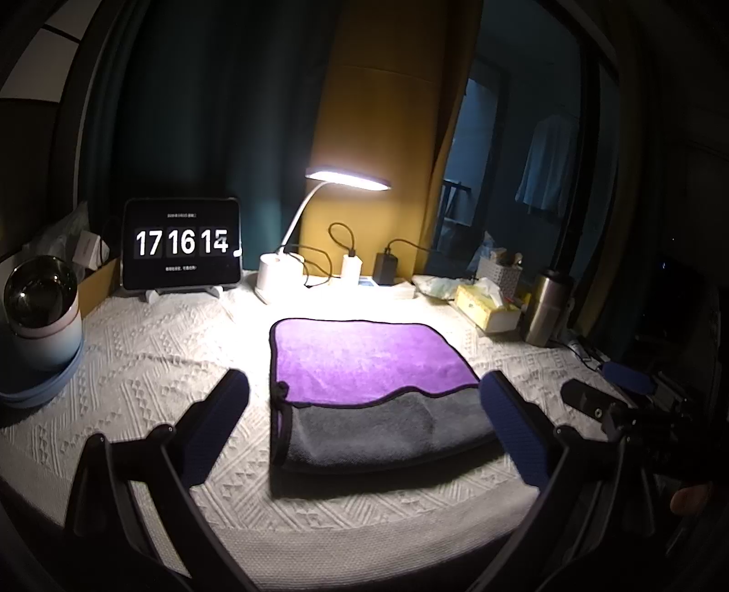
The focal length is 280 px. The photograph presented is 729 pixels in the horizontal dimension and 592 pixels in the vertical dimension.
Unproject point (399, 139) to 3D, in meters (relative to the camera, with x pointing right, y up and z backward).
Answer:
(0.077, 0.316, -0.508)

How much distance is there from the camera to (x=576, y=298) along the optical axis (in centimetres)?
102.7

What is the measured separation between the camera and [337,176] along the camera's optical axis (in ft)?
1.212

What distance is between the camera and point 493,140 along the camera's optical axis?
2.036 meters

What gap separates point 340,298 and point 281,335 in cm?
19.2

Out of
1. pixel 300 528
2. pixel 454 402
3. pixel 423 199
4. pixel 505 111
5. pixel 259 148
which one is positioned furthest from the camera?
pixel 505 111

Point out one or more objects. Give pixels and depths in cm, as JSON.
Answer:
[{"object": "folded towel", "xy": [369, 364], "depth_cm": 38.7}, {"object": "white textured tablecloth", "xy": [150, 364], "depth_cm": 27.1}]

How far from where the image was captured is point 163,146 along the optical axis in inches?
15.71

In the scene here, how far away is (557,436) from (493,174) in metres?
2.586

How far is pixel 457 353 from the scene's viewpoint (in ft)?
1.468

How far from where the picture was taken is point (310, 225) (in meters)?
0.590

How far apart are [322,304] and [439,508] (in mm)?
416

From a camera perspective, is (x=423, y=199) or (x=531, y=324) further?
(x=423, y=199)

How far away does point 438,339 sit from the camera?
0.487 metres

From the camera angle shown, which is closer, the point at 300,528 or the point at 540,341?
the point at 300,528

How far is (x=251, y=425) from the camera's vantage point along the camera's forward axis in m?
0.249

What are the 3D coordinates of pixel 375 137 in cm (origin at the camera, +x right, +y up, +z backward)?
(2.7, 31.6, -50.4)

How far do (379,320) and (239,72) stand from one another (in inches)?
22.89
